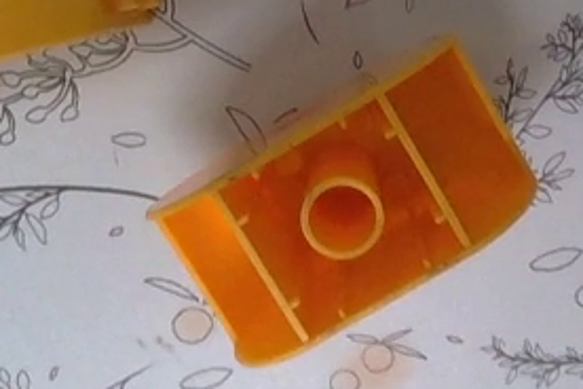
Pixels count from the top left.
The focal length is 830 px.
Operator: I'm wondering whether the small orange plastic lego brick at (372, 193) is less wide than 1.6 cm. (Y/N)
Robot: N
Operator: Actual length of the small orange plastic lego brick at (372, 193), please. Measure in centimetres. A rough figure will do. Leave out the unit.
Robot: 6
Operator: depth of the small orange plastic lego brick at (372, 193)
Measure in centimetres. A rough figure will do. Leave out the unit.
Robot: 13
